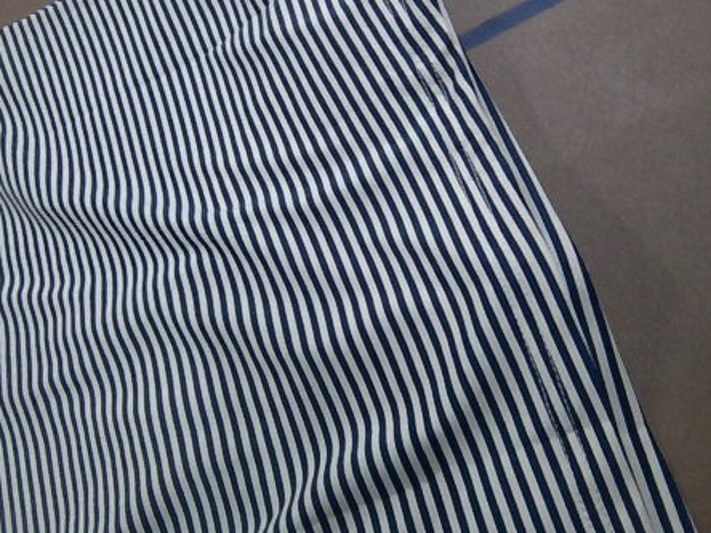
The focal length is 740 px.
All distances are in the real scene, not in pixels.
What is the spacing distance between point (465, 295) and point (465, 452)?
61 millimetres

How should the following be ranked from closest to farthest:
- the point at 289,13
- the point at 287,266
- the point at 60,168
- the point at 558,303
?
the point at 558,303 < the point at 287,266 < the point at 289,13 < the point at 60,168

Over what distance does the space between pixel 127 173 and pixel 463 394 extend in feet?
0.711

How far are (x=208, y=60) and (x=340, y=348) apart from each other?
0.185 m

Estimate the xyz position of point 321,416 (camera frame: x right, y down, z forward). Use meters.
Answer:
(-0.014, 0.063, 0.306)

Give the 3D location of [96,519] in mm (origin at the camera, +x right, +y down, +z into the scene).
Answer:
(-113, 111, 319)

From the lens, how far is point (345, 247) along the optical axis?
1.064 feet

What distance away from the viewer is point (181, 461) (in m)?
0.314

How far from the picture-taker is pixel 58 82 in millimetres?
431

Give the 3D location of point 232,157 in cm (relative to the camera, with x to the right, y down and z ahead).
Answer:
(-6.1, -5.4, 36.7)

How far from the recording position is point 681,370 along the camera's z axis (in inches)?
10.33

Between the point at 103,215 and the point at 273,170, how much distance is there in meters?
0.096

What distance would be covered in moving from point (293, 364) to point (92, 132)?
0.626 ft

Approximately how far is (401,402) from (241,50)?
205mm

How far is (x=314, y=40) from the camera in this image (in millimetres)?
363

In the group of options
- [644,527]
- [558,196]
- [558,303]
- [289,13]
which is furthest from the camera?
[289,13]

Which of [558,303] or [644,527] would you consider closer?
[644,527]

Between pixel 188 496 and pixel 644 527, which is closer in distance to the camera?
pixel 644 527

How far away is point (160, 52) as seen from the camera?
1.345 ft

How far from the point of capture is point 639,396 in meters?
0.264

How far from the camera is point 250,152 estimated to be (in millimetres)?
363

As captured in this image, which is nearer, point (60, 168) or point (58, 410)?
point (58, 410)

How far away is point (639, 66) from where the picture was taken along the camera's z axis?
30.9 centimetres
